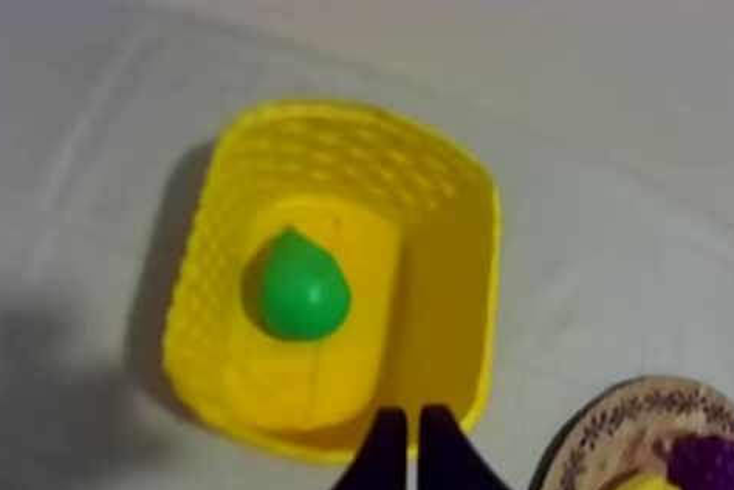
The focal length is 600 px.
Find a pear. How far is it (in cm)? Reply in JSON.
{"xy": [301, 286], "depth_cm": 40.1}
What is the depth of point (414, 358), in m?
0.437
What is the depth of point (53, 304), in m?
0.398
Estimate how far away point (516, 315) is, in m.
0.514
